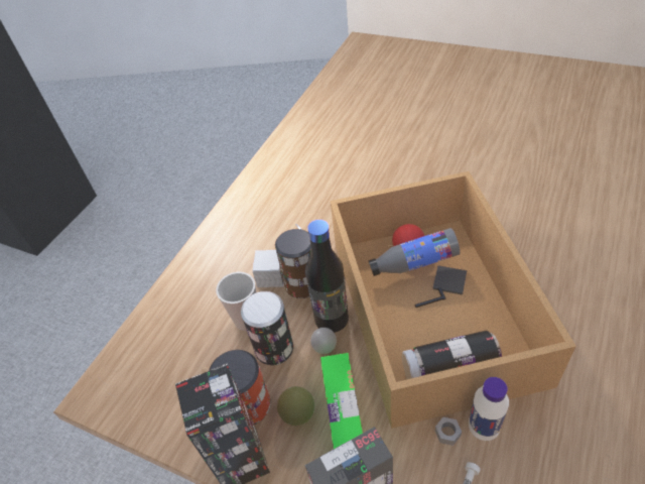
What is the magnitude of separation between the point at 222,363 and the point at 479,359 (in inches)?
14.89

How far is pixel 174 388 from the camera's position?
88.7 cm

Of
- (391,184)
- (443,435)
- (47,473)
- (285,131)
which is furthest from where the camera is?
(47,473)

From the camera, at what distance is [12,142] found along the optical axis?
1998mm

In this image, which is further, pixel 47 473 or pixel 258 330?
pixel 47 473

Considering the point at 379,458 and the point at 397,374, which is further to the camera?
the point at 397,374

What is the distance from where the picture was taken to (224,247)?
1.088 meters

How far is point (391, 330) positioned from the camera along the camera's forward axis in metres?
0.918

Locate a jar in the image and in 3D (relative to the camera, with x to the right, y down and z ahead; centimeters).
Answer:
(450, 354), at (19.1, 16.7, 80.9)

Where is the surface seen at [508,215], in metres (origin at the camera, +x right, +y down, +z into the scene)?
(0.367, -0.053, 1.073)

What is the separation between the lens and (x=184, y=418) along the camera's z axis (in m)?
0.636

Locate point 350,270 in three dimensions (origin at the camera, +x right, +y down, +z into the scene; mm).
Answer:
(46, 47, 896)

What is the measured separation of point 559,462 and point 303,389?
1.218ft

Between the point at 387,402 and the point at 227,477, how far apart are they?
244 mm

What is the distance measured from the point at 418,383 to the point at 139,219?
6.107 ft

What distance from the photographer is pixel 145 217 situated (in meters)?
2.327

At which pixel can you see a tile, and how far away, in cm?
[449, 279], 97.0 cm

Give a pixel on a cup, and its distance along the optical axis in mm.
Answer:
[236,291], 942 mm

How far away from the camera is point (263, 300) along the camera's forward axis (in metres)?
0.837

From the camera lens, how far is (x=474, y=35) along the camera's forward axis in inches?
58.61

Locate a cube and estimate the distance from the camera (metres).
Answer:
(267,269), 0.973 metres
